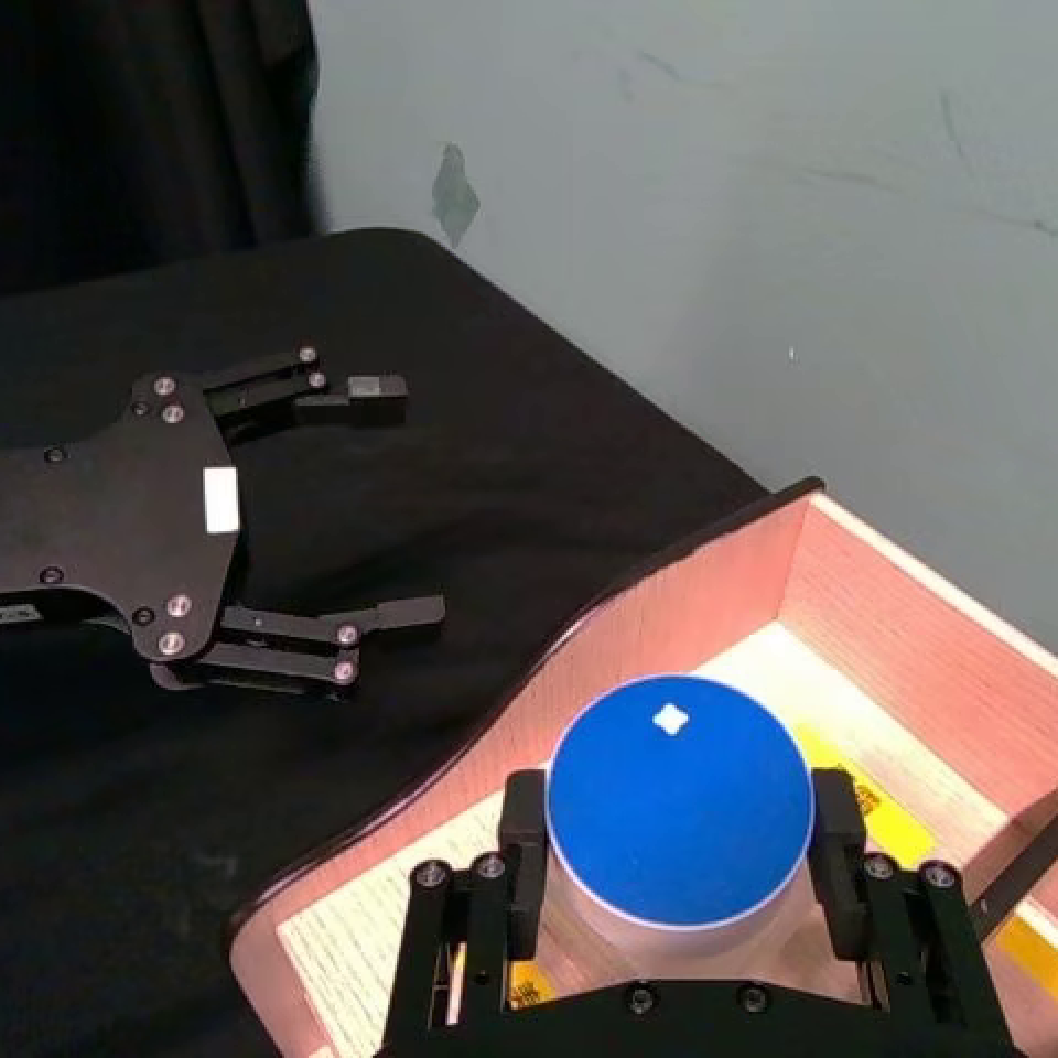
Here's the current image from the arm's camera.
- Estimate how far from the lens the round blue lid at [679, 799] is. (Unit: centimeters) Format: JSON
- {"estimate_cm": 14.7}
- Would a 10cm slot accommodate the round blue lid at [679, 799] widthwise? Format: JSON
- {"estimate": true}
